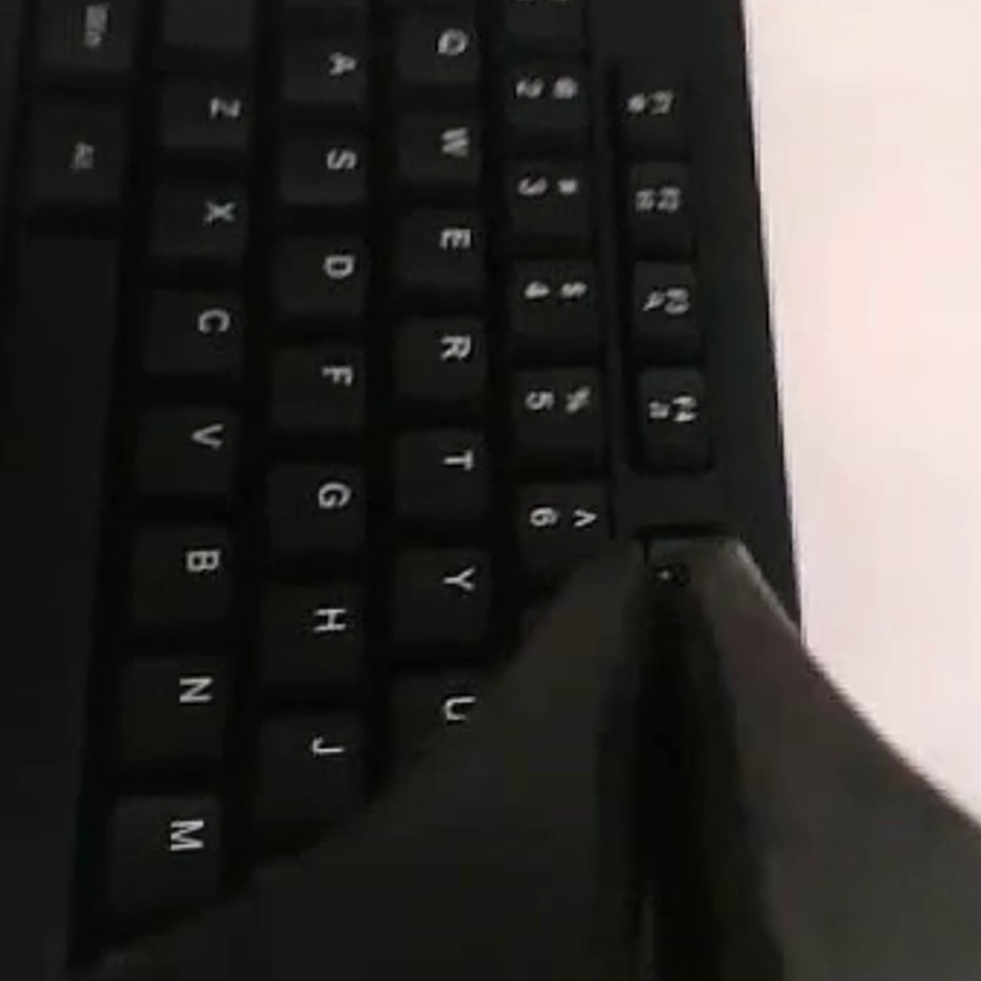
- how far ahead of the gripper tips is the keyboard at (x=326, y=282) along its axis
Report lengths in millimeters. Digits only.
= 119
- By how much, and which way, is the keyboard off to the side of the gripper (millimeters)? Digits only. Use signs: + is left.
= 51
